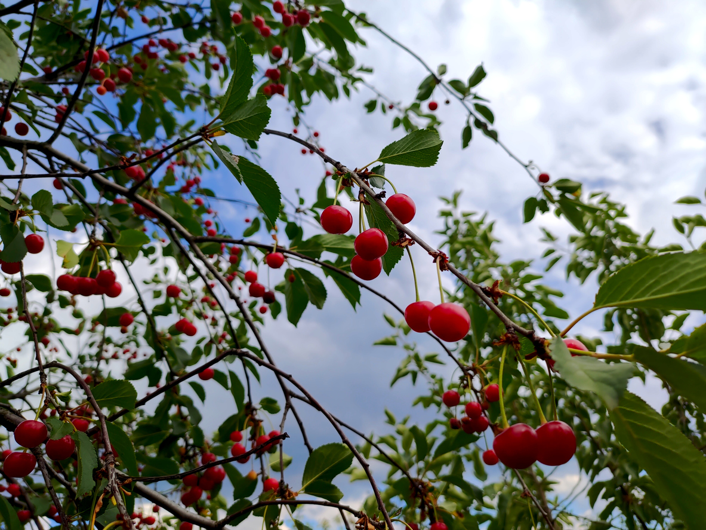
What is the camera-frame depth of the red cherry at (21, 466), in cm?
34.4
